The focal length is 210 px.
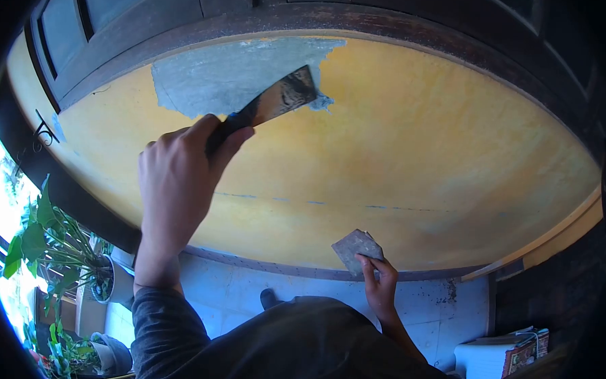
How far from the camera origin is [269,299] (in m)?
1.47

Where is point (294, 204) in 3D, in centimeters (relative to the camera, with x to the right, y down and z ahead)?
(-1.9, 3.4, 48.7)

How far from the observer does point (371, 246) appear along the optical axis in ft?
1.33

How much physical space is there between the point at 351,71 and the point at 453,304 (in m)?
1.79

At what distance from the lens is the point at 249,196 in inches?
18.90

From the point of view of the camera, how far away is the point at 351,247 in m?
0.42

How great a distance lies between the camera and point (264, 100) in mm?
208

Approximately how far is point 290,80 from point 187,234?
0.654ft

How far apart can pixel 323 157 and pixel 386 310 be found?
1.094ft

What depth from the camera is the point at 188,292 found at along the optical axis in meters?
1.43

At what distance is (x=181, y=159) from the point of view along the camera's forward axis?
158 mm

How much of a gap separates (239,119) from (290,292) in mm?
1447

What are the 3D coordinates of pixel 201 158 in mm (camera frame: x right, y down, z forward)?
(-94, -29, 175)

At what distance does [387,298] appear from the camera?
1.166 feet

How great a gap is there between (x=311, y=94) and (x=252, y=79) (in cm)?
7.4

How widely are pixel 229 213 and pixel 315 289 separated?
1119 mm

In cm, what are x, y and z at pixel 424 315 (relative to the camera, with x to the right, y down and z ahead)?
(91.6, 95.0, 115.8)

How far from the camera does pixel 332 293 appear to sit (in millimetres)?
1370
